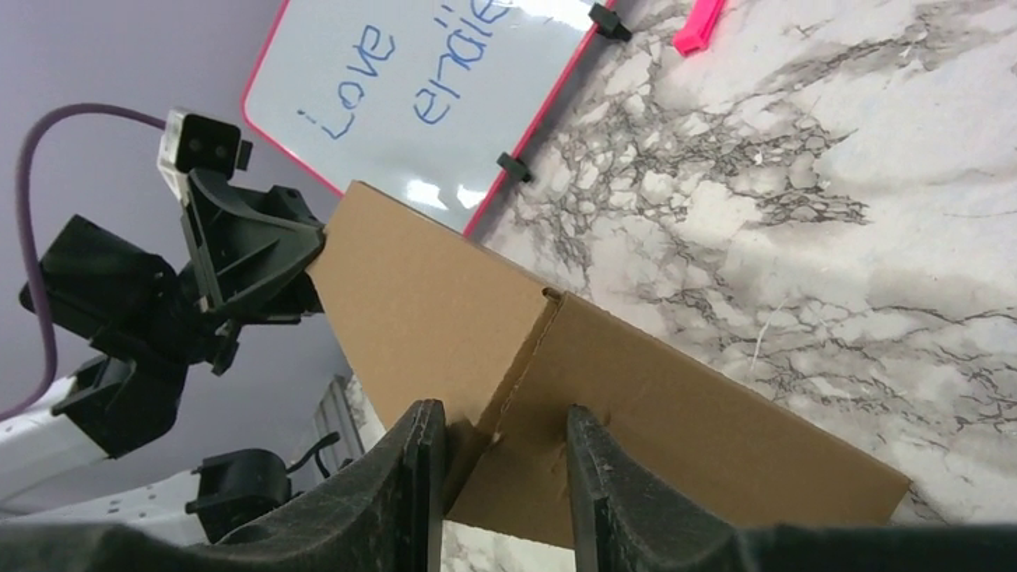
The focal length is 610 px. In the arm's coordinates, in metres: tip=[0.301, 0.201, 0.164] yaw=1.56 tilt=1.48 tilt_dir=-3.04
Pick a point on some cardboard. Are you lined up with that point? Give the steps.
Cardboard: at (462, 334)
Going straight down, the gripper lands at: (512, 416)
Error right in the picture ≈ -0.007 m
Error up in the picture ≈ 0.022 m
Picture right, in the arm's axes = (cos(yaw), sin(yaw)) = (cos(1.56), sin(1.56)) = (0.011, 1.000)
Picture up, in the arm's axes = (-sin(yaw), cos(yaw)) = (-1.000, 0.011)
Move = error right × picture right + error up × picture up = -0.007 × (0.011, 1.000) + 0.022 × (-1.000, 0.011) = (-0.022, -0.007) m
Target = tip + move = (0.301, 0.201) + (-0.022, -0.007) = (0.279, 0.194) m
Distance to move = √((-0.022)² + (-0.007)²) = 0.023 m
Lined up (within 0.02 m)? 0.023 ≥ 0.02, so no
